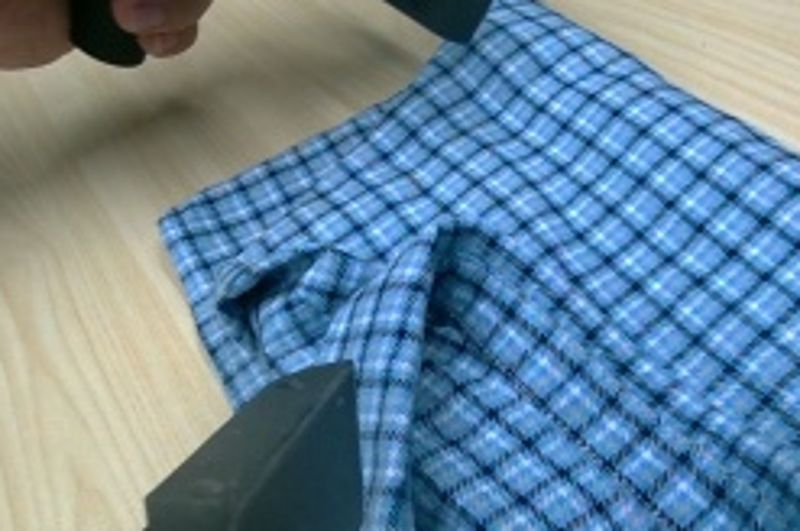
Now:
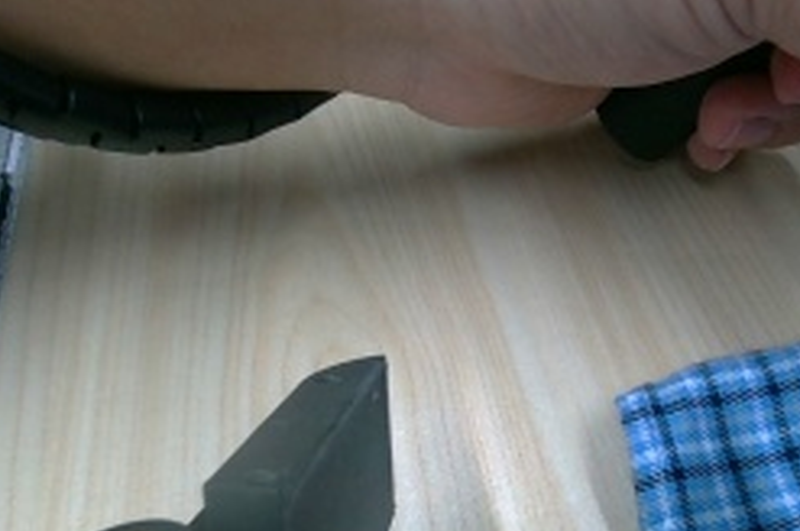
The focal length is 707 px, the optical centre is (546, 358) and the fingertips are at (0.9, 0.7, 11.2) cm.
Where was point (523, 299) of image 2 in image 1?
[122, 202]
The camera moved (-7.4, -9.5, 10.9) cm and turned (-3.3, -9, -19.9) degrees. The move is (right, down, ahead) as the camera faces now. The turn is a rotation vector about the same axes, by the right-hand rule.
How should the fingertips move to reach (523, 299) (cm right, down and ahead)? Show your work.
In image 1: (122, 202)
Lens distortion: small
With the camera's turn undone = (122, 202) rotated by (3.3, 9, 19.9) degrees = (331, 61)
Parallax in y = 61 − 299 = -238 px
Pixels from centre = 61 − 358 = -297 px
Depth = (focal length × move down − pixels from centre × move ahead) / parallax = (707 × (-9.5) − (-297) × 10.9) / (-238) = (-6716.5 − (-3237.3)) / (-238) = -3479.2 / (-238) = 14.6 cm
Right of the camera = (x − centre x) × depth / focal length = (523 − 546) × 14.6 / 707 = -0.5 cm
Down from the camera = (y − centre y) × depth / focal length = (299 − 358) × 14.6 / 707 = -1.2 cm
From the fingertips = (right, down, depth) − fingertips = (-0.5, -1.2, 14.6) − (0.9, 0.7, 11.2) = (-1.4, -1.9, 3.4) cm
Between the fingers? no
